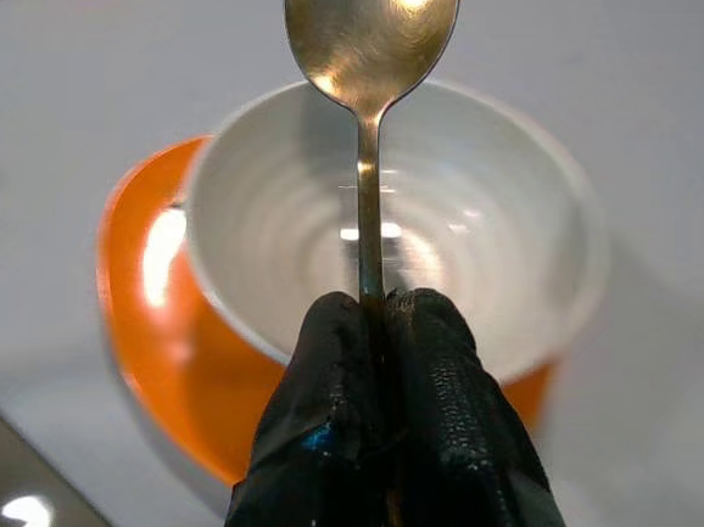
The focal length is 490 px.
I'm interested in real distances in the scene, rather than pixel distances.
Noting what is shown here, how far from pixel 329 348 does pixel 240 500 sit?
0.024m

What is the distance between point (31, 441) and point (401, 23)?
0.204 metres

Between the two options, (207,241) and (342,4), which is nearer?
(342,4)

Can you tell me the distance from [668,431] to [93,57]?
396mm

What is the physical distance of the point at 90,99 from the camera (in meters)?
0.306

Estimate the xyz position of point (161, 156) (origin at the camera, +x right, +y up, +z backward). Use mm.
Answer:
(-102, 57, -259)

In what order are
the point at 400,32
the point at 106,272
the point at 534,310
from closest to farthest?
the point at 400,32 < the point at 534,310 < the point at 106,272

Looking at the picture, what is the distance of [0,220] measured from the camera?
9.76 inches

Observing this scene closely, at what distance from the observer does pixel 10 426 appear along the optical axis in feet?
0.642

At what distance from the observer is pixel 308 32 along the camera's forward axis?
12.2 cm

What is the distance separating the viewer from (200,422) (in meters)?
0.194

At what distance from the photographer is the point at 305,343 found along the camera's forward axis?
7.7 cm

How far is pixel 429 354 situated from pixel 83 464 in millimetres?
177

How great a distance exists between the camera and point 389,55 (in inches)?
4.74

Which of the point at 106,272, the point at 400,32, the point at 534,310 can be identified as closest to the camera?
the point at 400,32

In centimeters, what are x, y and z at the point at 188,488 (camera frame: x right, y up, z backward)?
(-6.3, -8.6, -18.7)

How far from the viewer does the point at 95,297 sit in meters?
0.226

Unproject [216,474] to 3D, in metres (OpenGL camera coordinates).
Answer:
(-0.051, -0.079, -0.184)

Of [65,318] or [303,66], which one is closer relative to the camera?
[303,66]

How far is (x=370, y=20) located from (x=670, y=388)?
207 mm

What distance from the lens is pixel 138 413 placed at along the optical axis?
20.0 centimetres

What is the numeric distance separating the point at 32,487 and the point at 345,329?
0.178 metres
